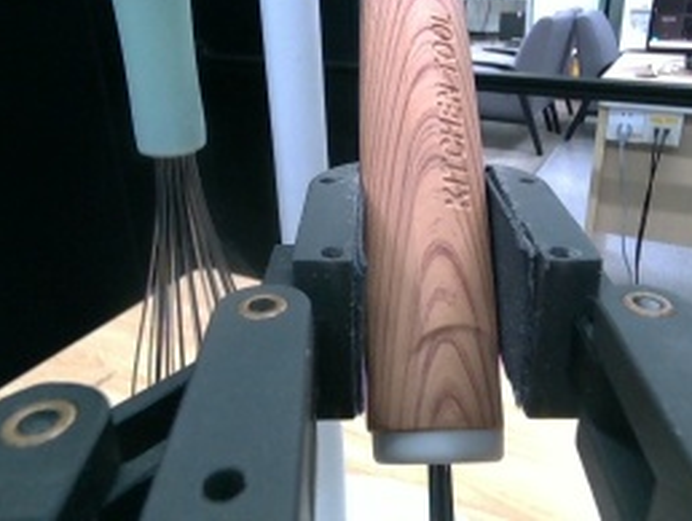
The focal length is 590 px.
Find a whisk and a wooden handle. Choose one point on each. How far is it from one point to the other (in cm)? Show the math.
Whisk: at (164, 41), depth ~ 17.1 cm
Wooden handle: at (433, 331), depth ~ 8.7 cm
Gap in the image plane ~ 9.8 cm
Depth gap = 17.1 - 8.7 = 8.4 cm
Distance = sqrt(gap in the image plane**2 + depth gap**2) = sqrt(9.8**2 + 8.4**2) = 12.9 cm
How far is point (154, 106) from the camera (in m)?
0.177
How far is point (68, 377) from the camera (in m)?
0.533
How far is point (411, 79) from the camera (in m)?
0.100
